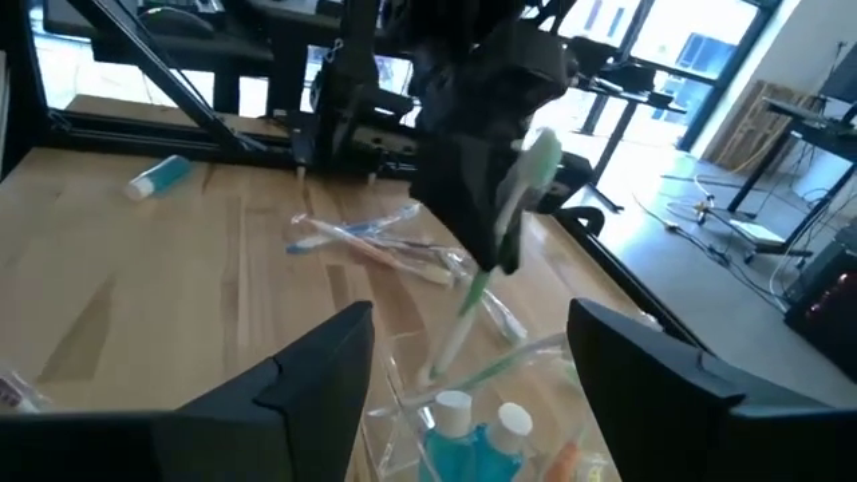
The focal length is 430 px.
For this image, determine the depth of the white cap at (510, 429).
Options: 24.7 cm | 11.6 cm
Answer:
24.7 cm
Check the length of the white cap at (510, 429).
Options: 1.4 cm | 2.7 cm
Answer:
2.7 cm
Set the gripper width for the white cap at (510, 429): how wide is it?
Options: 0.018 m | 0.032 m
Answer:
0.018 m
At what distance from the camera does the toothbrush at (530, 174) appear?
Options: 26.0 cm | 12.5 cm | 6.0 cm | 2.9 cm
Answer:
26.0 cm
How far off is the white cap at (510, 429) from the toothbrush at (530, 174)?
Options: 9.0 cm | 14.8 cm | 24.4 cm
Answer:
14.8 cm
